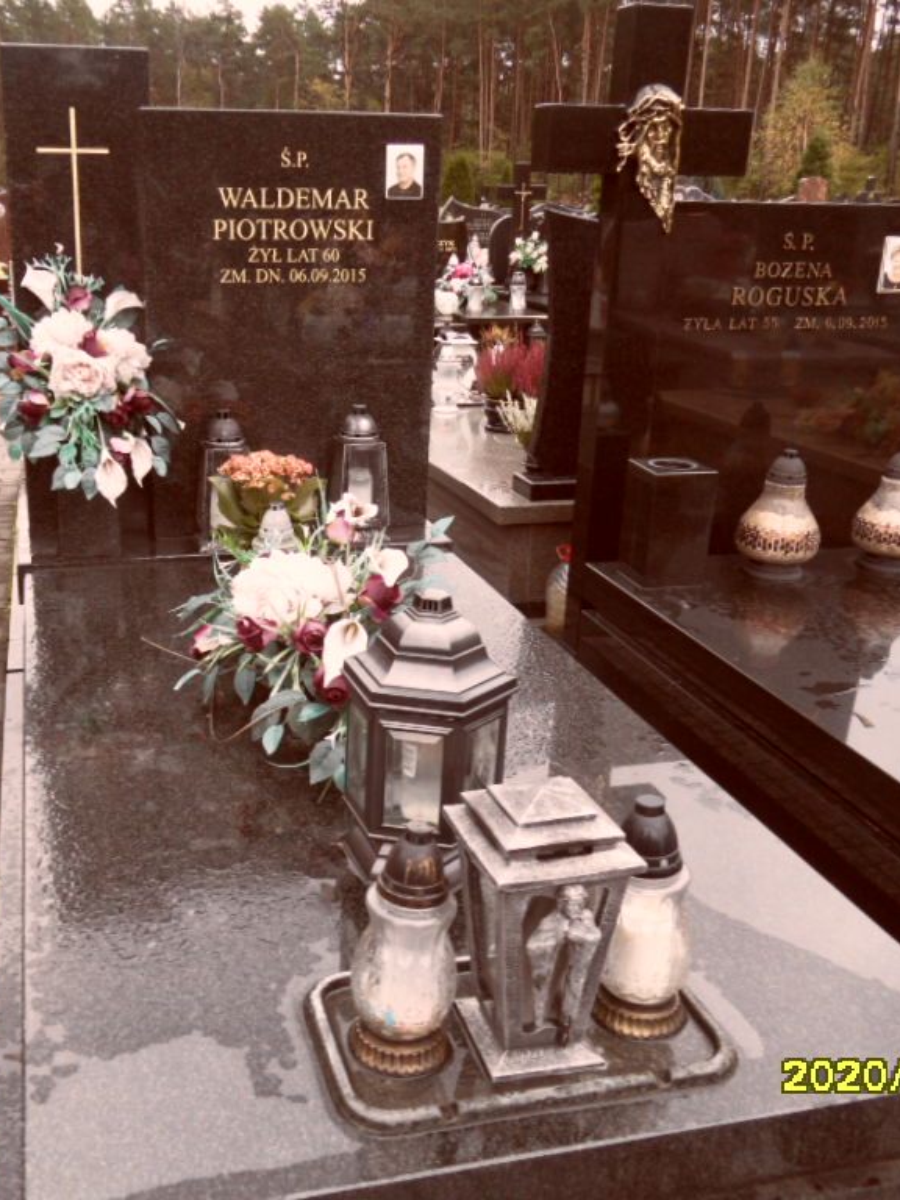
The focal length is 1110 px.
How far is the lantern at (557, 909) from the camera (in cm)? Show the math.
Endpoints: (540, 773), (561, 1075)
True size ≈ 31.0 cm
Size in pixels = √((561 - 540)² + (1075 - 773)²) = 303 px
Depth = focal length · true size / size in pixels = 1110 · 31.0 / 303 = 113.6 cm
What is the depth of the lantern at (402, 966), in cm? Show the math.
Endpoints: (414, 823), (409, 1077)
True size ≈ 25.7 cm
Size in pixels = √((414 - 409)² + (1077 - 823)²) = 254 px
Depth = focal length · true size / size in pixels = 1110 · 25.7 / 254 = 112.3 cm
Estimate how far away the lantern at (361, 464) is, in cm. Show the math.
Endpoints: (371, 414), (371, 534)
True size ≈ 30.5 cm
Size in pixels = 534 - 414 = 120 px
Depth = focal length · true size / size in pixels = 1110 · 30.5 / 120 = 282.1 cm
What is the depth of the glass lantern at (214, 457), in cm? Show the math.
Endpoints: (233, 415), (201, 542)
True size ≈ 33.1 cm
Size in pixels = √((233 - 201)² + (542 - 415)²) = 131 px
Depth = focal length · true size / size in pixels = 1110 · 33.1 / 131 = 280.5 cm
